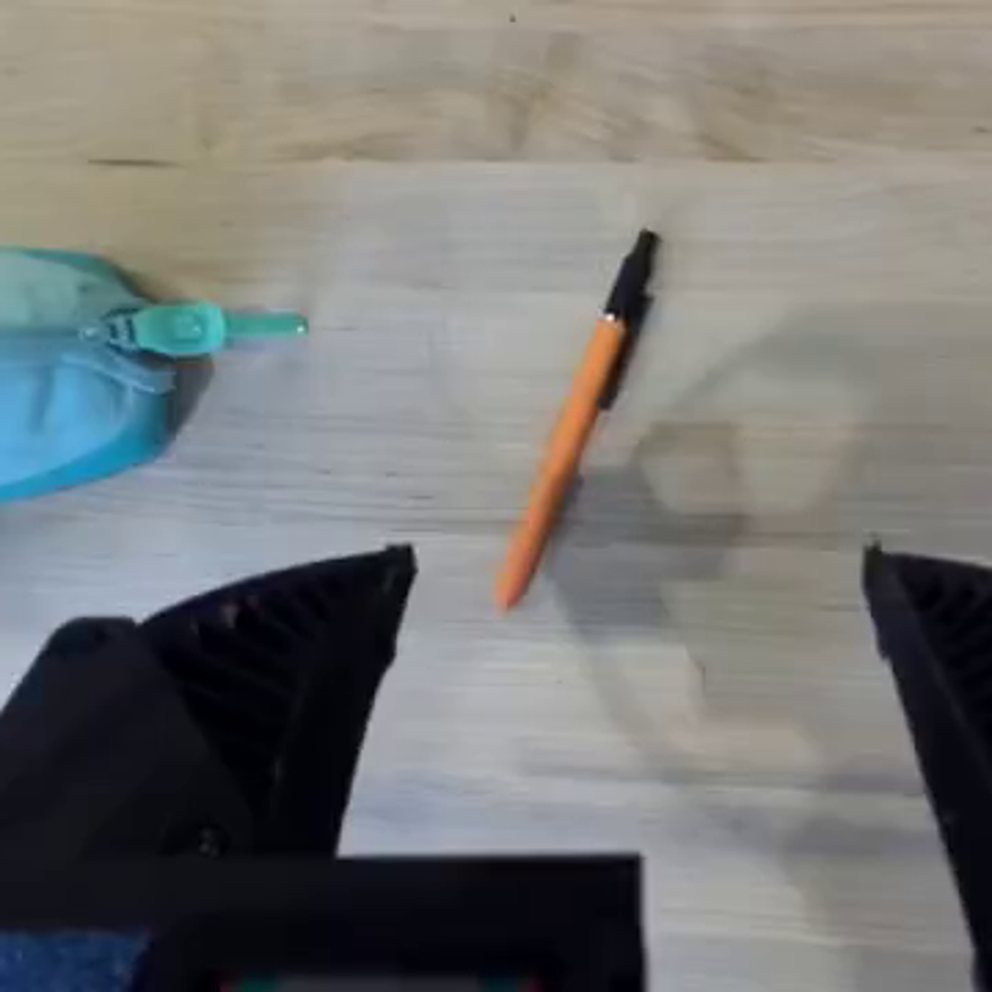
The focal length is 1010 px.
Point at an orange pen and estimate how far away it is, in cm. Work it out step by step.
Location: (626, 307)
Opposite edges: (501, 609), (658, 236)
Span in pixels = √((658 - 501)² + (609 - 236)²) = 405 px
Actual span ≈ 14.6 cm
Depth = focal length · actual span / span in pixels = 1010 · 14.6 / 405 = 36.4 cm
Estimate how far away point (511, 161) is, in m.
0.365
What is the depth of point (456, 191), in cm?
36.9
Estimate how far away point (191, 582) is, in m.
0.389
